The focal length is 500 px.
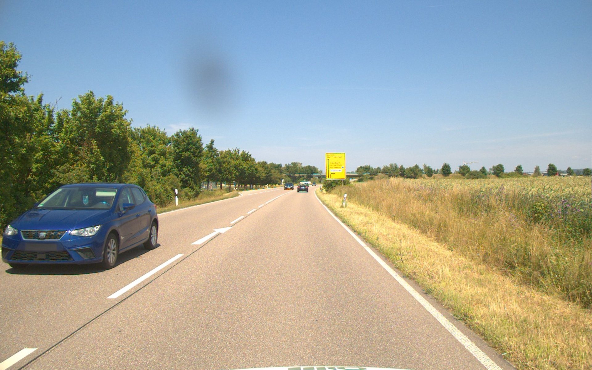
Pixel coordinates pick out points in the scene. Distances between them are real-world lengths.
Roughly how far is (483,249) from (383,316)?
6326mm

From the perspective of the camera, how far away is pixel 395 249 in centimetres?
1131

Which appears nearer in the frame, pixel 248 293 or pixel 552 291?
pixel 248 293

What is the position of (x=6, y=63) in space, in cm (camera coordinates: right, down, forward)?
(-877, -336, 1482)

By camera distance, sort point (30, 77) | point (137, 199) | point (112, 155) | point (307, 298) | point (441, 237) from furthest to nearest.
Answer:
point (112, 155), point (30, 77), point (441, 237), point (137, 199), point (307, 298)

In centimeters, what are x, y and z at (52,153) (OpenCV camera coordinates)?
(-1061, -118, 2130)

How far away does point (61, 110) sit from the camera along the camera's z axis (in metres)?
22.5

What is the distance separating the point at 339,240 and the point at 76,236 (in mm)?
6692

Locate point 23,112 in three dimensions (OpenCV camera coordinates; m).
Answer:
(-8.43, -2.02, 15.14)

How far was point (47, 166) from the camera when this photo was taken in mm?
21549

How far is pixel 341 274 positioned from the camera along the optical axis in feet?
27.3

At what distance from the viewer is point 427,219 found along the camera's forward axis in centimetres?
1647

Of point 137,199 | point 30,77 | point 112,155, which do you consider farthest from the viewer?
point 112,155

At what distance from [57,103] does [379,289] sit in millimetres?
19804

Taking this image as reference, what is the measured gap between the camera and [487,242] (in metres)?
11.3

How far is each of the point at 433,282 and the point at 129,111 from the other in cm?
2067

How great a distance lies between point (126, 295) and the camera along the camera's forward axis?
669 centimetres

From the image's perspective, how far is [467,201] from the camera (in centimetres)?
1840

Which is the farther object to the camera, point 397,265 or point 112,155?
point 112,155

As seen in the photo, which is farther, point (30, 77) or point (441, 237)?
point (30, 77)

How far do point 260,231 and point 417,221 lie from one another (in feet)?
19.2

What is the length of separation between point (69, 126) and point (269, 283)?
1788cm

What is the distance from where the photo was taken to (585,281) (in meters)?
7.25
